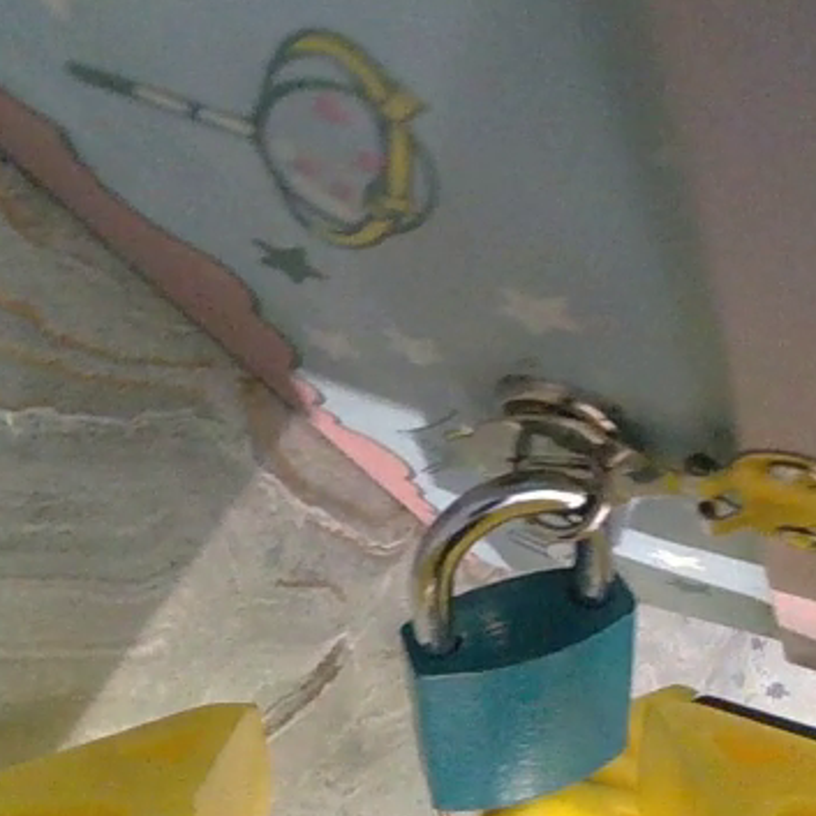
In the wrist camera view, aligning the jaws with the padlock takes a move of 0.7 centimeters to the right and 0.7 centimeters up.
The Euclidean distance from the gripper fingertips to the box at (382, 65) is 7.2 centimeters.
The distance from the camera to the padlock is 9.2 centimeters.
